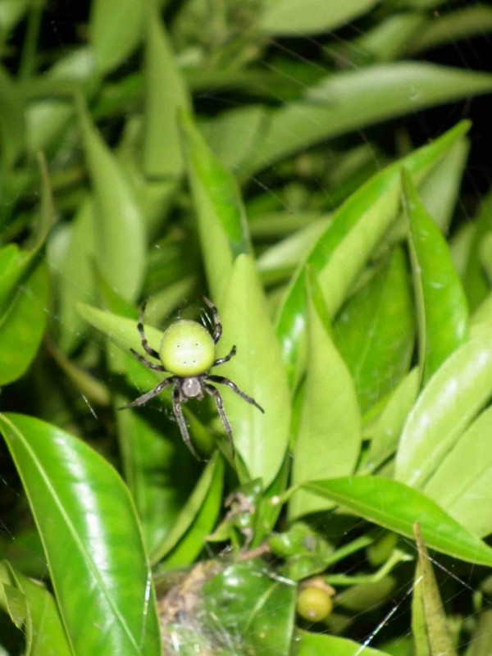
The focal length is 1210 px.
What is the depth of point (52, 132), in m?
0.304
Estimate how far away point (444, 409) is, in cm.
19.0
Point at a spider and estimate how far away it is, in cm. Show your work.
Pixel: (189, 368)
Edges: (145, 304), (234, 455)
Span in the image = sqrt((234 - 145)^2 + (455 - 304)^2) = 175 px
Real span ≈ 3.3 cm
Depth = focal length * real span / span in the image = 1210 * 3.3 / 175 = 22.8 cm
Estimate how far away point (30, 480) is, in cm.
18.2
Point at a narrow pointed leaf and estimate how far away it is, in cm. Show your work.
Pixel: (434, 287)
Edges: (404, 170), (445, 357)
Span in the image = sqrt((445 - 404)^2 + (357 - 170)^2) = 191 px
Real span ≈ 3.2 cm
Depth = focal length * real span / span in the image = 1210 * 3.2 / 191 = 20.3 cm
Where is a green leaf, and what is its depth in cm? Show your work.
Pixel: (351, 243)
Edges: (282, 354), (462, 123)
Span in the image = sqrt((462 - 282)^2 + (354 - 123)^2) = 293 px
Real span ≈ 5.1 cm
Depth = focal length * real span / span in the image = 1210 * 5.1 / 293 = 21.1 cm
